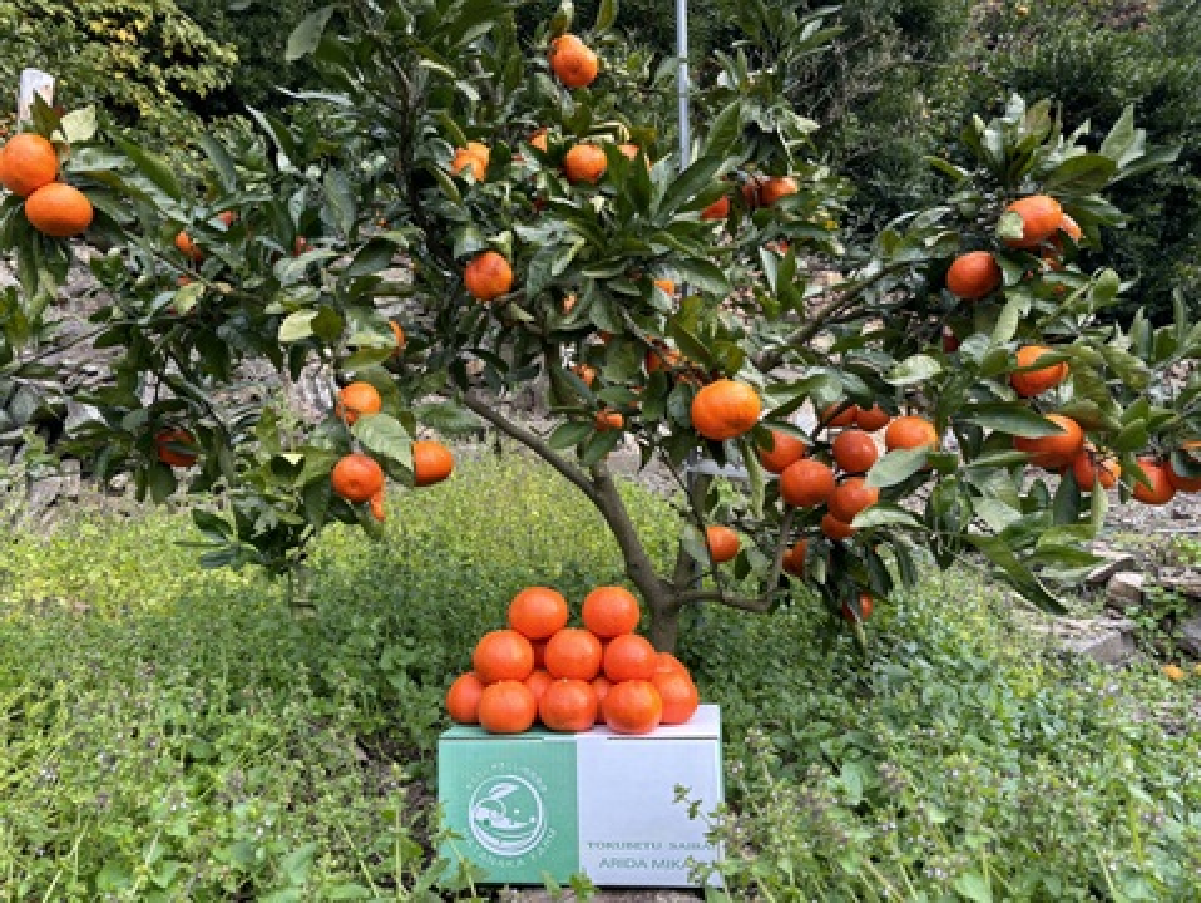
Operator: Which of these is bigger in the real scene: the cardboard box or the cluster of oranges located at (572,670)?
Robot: the cardboard box
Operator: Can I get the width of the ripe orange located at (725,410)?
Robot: approx. 0.07 m
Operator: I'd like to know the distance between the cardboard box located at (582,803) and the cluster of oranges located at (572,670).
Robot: approx. 0.16 m
